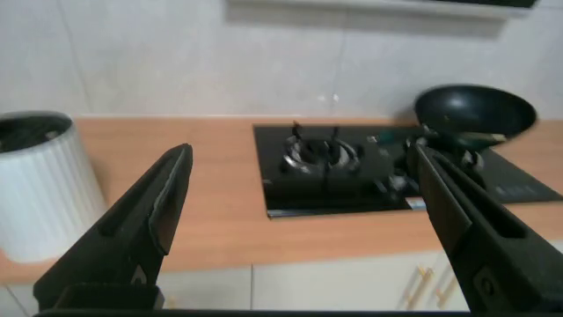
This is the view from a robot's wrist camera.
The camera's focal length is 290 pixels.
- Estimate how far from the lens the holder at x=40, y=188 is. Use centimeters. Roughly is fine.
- About 40 centimeters
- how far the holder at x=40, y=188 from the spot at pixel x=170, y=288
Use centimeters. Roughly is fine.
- About 25 centimeters
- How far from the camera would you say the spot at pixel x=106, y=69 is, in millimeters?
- About 827 millimeters
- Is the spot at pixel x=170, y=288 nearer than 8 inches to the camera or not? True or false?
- False
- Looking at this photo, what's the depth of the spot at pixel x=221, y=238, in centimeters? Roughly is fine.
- About 52 centimeters
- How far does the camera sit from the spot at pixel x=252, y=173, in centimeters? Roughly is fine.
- About 69 centimeters
